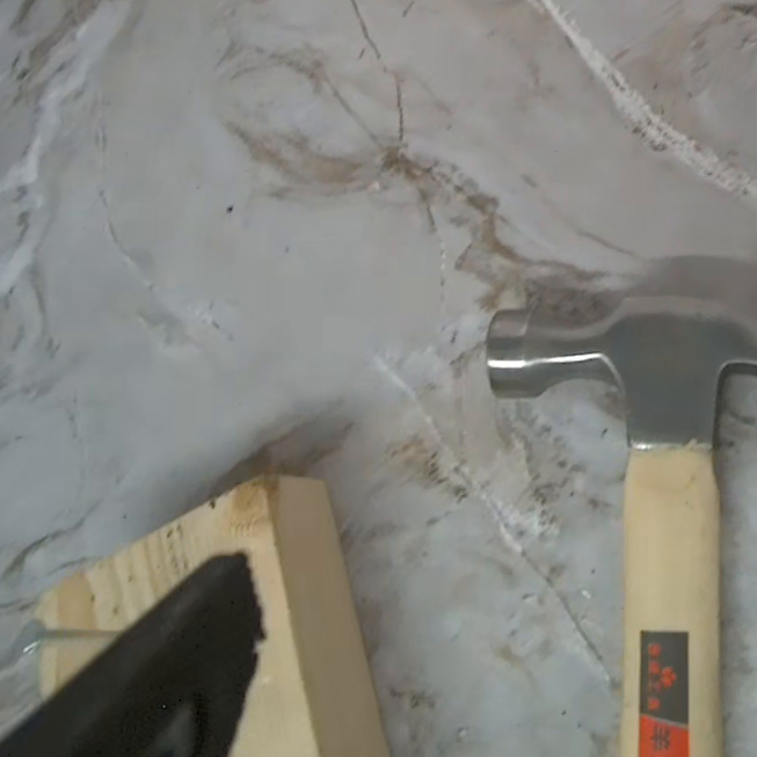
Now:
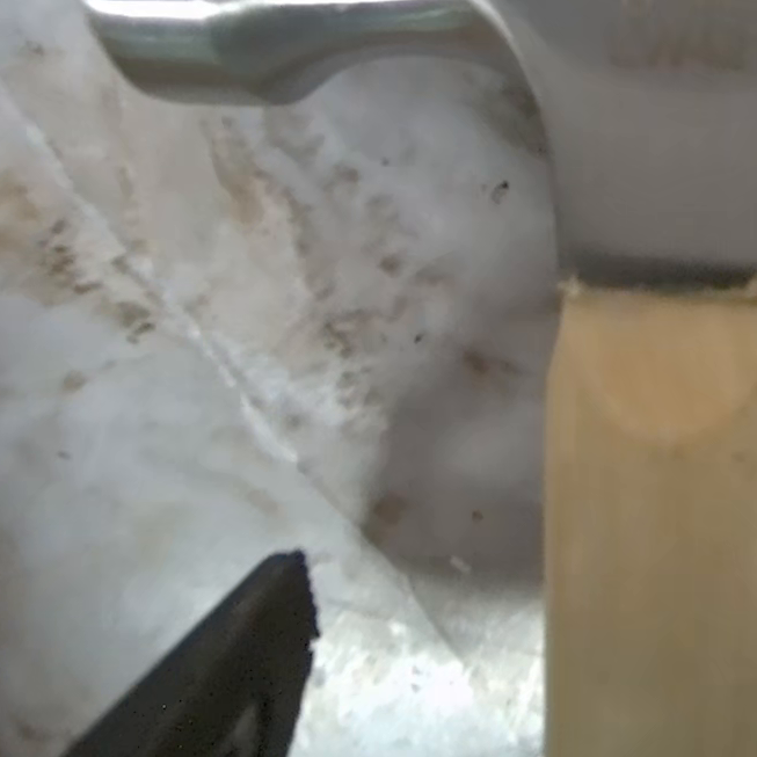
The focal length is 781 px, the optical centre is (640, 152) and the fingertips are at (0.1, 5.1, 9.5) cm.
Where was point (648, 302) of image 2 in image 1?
[657, 450]
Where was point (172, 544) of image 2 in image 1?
[467, 593]
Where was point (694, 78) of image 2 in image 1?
[667, 379]
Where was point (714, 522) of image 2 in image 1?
[679, 524]
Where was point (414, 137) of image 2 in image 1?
[572, 413]
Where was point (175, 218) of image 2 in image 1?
[479, 450]
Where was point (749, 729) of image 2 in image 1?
[696, 611]
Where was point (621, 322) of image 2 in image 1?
[648, 456]
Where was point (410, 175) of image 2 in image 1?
[570, 428]
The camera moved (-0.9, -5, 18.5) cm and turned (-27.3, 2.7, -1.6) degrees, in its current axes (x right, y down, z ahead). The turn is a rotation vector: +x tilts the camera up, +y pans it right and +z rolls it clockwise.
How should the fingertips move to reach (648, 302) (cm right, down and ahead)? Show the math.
Match in image 1: (657, 450)
Lens distortion: small, but non-square pixels can throw off triangulation
Estimated depth ≈ 8.2 cm
Right of the camera = (x - centre x) * depth / focal length = (648 - 640) * 8.2 / 781 = 0.1 cm
Down from the camera = (y - centre y) * depth / focal length = (302 - 152) * 8.2 / 781 = 1.6 cm
From the fingertips = (right, down, depth) - fingertips = (0.1, 1.6, 8.2) - (0.1, 5.1, 9.5) = (0.0, -3.5, -1.3) cm
Between the fingers? no
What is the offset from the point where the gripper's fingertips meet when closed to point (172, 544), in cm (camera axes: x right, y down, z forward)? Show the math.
Match in image 1: (467, 593)
Lens distortion: small, but non-square pixels can throw off triangulation
Estimated depth ≈ 10.8 cm
Right of the camera ≈ -6.5 cm
Down from the camera ≈ 5.1 cm
From the fingertips = (right, down, depth) - fingertips = (-6.5, 5.1, 10.8) - (0.1, 5.1, 9.5) = (-6.6, 0.0, 1.3) cm
Between the fingers? no
